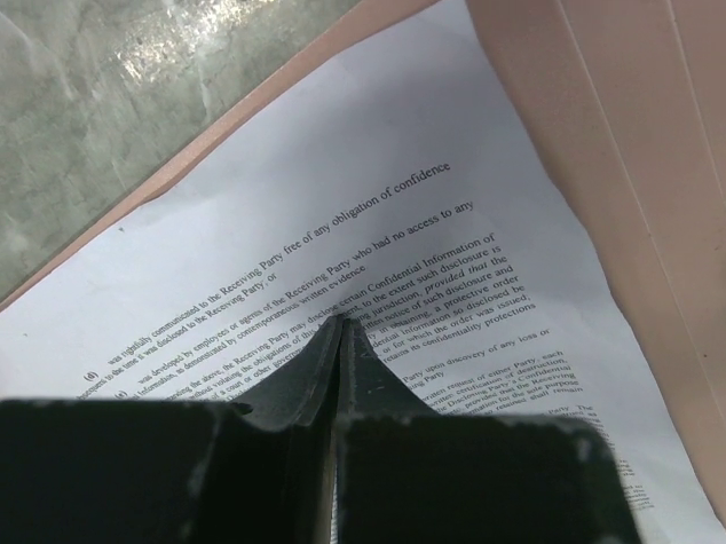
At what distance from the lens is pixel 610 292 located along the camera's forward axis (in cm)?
14.5

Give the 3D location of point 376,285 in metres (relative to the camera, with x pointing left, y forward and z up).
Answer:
(-0.004, 0.142, -0.004)

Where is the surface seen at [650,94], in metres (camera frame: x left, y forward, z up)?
(-0.072, 0.111, 0.044)

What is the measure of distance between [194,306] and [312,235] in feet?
0.16

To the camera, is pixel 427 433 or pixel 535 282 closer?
pixel 427 433

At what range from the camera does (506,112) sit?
112mm

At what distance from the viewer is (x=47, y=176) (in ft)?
0.40

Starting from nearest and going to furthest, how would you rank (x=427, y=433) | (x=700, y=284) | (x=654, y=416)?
(x=427, y=433) → (x=700, y=284) → (x=654, y=416)

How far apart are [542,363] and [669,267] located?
51 mm

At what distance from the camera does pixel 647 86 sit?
110mm

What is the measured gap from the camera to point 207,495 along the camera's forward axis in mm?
31

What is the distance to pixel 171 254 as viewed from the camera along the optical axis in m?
0.14

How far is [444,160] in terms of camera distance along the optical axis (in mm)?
118

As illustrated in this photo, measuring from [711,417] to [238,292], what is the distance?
0.630 ft

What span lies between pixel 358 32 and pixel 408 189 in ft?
0.13

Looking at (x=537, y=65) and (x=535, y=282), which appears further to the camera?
(x=535, y=282)

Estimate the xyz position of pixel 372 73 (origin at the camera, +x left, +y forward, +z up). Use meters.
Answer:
(-0.002, 0.106, 0.047)

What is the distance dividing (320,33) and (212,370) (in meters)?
0.12

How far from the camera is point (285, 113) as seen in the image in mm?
111

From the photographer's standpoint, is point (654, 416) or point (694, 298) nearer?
point (694, 298)

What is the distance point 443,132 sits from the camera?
114 millimetres

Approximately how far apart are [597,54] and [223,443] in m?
0.12

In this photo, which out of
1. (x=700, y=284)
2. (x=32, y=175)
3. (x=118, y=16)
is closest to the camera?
(x=118, y=16)
